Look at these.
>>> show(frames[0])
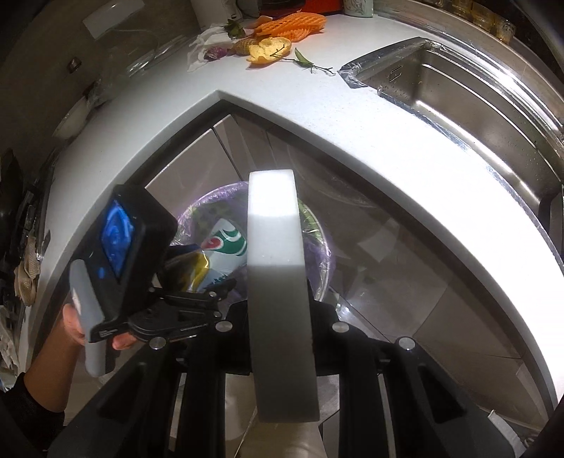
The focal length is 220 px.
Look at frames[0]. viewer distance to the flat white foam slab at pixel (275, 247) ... 0.094 m
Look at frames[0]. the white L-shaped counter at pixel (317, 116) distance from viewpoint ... 0.179 m
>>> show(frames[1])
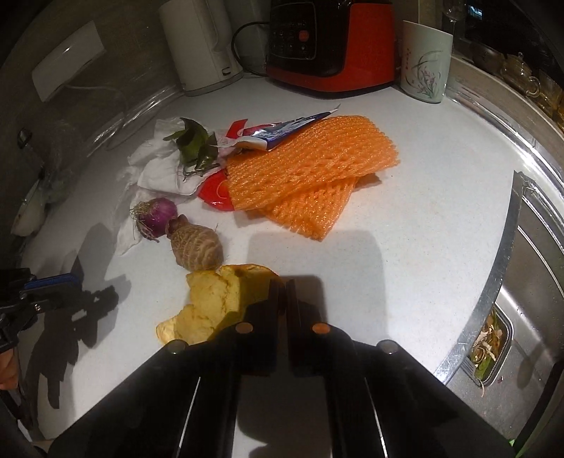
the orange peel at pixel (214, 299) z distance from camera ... 0.116 m
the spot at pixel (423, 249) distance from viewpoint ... 0.136 m
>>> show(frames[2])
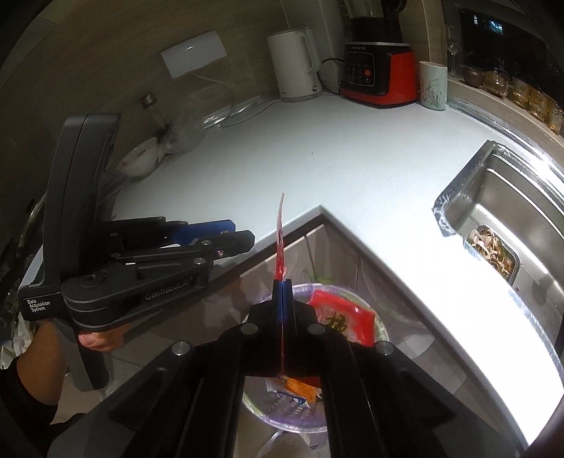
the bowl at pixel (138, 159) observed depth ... 0.479 m
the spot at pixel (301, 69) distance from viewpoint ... 0.535 m
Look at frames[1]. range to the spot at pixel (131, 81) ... 0.336 m
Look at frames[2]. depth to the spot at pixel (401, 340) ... 0.286 m
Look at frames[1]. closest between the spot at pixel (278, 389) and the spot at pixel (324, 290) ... The spot at pixel (278, 389)
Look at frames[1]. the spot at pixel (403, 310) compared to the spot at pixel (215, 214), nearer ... The spot at pixel (403, 310)
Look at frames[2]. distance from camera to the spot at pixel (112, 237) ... 0.121 m
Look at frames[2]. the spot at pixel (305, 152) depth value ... 0.390 m
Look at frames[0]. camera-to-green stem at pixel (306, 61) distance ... 0.216 m
